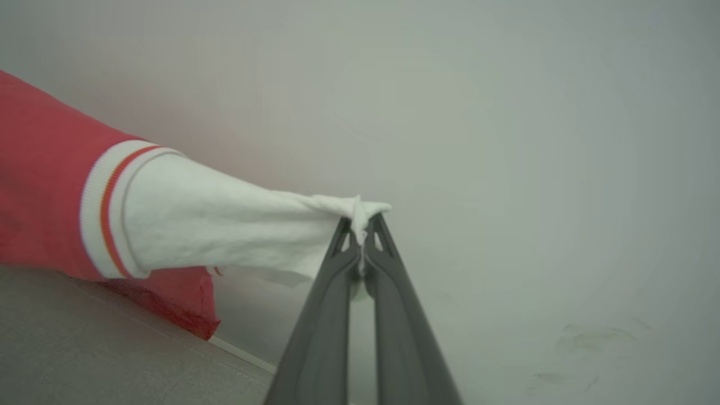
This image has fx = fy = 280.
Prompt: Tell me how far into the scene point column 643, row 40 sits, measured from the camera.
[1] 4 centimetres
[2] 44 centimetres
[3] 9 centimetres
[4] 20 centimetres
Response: 4

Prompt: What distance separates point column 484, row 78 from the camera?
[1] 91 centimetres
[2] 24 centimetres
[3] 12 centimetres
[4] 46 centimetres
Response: 2

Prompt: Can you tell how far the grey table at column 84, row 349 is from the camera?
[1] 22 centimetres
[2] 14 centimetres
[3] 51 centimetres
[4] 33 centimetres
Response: 1

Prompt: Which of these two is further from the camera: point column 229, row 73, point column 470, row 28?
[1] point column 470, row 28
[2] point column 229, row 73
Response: 2

